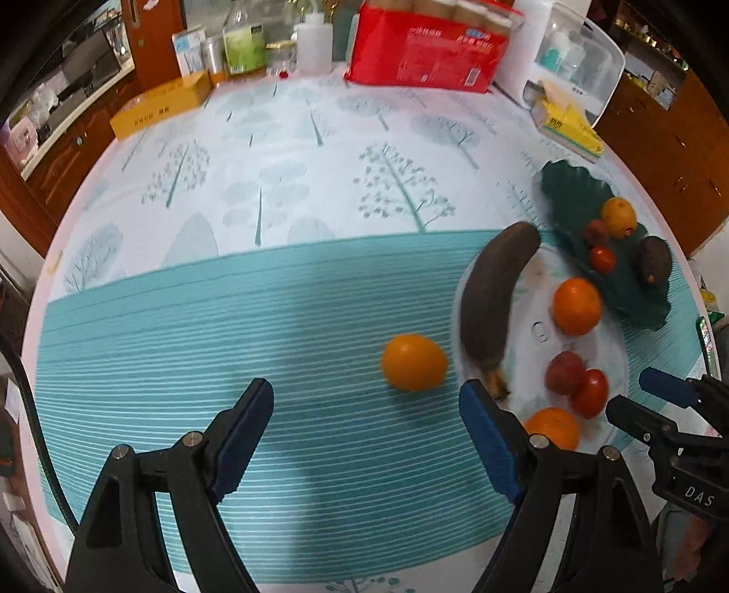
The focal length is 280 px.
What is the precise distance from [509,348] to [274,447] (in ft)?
0.545

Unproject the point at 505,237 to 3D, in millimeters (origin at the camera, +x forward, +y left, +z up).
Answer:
(180, -104, 52)

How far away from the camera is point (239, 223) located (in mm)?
204

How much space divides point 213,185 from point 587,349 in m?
0.372

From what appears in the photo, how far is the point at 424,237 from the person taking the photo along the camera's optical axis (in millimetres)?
211

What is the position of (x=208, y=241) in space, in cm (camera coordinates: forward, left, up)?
(19.6, 12.3, 5.4)

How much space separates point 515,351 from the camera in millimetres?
176

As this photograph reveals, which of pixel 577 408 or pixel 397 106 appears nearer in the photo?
pixel 577 408

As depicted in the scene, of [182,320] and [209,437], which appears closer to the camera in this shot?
[209,437]

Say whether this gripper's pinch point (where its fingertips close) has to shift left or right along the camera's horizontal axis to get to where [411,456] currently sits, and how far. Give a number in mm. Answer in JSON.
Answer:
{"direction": "right", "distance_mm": 28}

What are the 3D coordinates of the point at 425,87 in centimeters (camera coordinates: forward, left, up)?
(36.2, -10.7, 38.1)

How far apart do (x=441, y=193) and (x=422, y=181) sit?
2.2cm

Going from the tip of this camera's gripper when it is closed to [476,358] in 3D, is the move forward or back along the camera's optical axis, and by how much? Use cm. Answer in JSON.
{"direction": "forward", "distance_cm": 2.6}

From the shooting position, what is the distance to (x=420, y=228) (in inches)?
8.46

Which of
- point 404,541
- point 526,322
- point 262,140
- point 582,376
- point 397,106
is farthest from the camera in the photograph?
point 397,106

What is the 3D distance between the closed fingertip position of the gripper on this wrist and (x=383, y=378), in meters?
0.036

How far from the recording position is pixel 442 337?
177 millimetres

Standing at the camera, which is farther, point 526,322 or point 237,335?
point 526,322

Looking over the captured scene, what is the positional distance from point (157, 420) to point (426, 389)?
0.173m

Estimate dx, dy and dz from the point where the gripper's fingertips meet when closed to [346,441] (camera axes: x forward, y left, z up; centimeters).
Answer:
(1.6, 0.9, -4.0)

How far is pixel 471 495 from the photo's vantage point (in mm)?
135

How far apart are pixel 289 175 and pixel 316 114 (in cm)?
13.5

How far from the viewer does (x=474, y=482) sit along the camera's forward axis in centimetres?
13.8

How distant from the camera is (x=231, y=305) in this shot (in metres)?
0.175

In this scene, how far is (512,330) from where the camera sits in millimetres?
183

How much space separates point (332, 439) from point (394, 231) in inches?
6.06

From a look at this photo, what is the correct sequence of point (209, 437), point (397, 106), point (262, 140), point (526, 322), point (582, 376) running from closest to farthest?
1. point (209, 437)
2. point (582, 376)
3. point (526, 322)
4. point (262, 140)
5. point (397, 106)
